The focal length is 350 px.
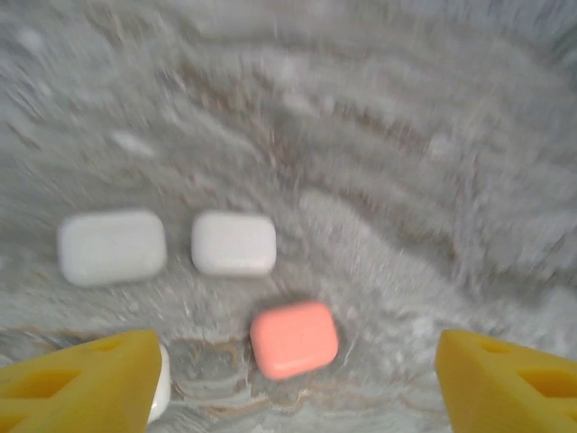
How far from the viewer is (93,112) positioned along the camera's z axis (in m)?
0.26

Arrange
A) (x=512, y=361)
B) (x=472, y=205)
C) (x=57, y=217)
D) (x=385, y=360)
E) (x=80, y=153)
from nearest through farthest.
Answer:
(x=512, y=361) → (x=57, y=217) → (x=80, y=153) → (x=385, y=360) → (x=472, y=205)

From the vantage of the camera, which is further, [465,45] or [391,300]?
[465,45]

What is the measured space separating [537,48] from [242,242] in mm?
656

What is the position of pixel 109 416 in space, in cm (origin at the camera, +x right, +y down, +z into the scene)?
(-3.6, 4.1, 7.1)

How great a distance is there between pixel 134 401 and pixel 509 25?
29.27 inches

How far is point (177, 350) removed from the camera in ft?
0.73

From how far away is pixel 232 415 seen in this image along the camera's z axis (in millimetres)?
221

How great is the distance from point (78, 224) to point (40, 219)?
0.03m

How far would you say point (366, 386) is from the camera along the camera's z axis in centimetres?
26.1

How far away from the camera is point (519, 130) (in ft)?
1.57

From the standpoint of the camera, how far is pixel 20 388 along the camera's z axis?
0.216 ft

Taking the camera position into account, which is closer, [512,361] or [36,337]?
[512,361]

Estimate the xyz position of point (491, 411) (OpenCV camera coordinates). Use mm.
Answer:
(40, 38, 68)

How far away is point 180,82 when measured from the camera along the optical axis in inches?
11.75

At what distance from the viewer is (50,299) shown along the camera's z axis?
0.21m

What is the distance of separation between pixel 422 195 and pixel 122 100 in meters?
0.29

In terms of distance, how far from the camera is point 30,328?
19.9cm

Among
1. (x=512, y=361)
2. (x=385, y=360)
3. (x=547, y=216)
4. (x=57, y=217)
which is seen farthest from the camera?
(x=547, y=216)

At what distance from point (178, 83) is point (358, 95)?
187 millimetres

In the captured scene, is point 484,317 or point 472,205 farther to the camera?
point 472,205

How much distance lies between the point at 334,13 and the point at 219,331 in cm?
38.0

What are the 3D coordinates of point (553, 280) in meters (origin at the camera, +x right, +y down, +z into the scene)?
(0.295, 0.070, 0.387)
